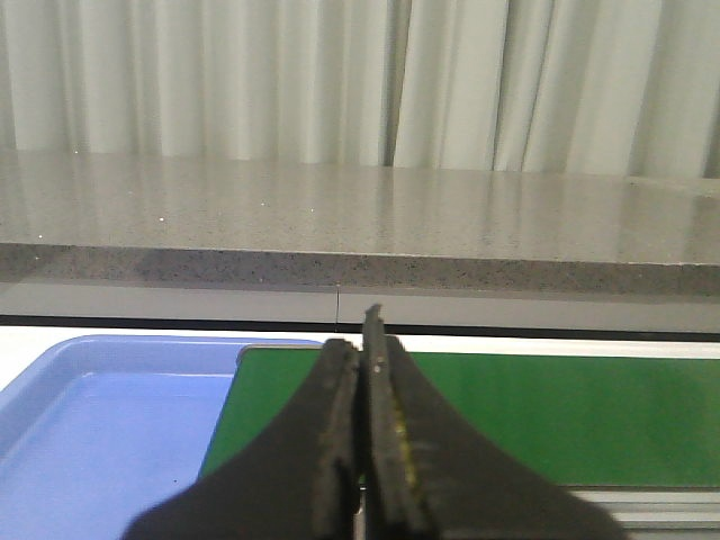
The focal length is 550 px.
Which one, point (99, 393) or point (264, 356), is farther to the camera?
point (99, 393)

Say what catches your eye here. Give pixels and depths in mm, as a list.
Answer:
- blue tray (101,440): 423 mm

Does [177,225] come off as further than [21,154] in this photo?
No

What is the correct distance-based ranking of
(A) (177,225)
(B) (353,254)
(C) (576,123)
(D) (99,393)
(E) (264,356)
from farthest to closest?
(C) (576,123)
(A) (177,225)
(B) (353,254)
(D) (99,393)
(E) (264,356)

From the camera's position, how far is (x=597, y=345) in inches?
24.51

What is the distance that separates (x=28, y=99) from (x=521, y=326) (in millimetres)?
967

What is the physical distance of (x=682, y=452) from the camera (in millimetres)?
339

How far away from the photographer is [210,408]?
1.528 ft

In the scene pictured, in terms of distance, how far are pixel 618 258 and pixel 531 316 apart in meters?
0.11

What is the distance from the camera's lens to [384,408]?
0.273 feet

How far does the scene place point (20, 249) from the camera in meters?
0.58

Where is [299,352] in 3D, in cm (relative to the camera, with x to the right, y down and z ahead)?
(-4.8, 8.2, 43.3)

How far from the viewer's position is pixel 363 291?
1.997 ft

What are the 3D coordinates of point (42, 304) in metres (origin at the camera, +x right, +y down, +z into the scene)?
(-0.345, 0.061, 0.607)

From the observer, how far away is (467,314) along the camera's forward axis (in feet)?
2.04

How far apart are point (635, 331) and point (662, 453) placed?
324mm

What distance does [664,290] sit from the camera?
0.61m

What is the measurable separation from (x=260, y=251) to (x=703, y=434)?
41.7 centimetres
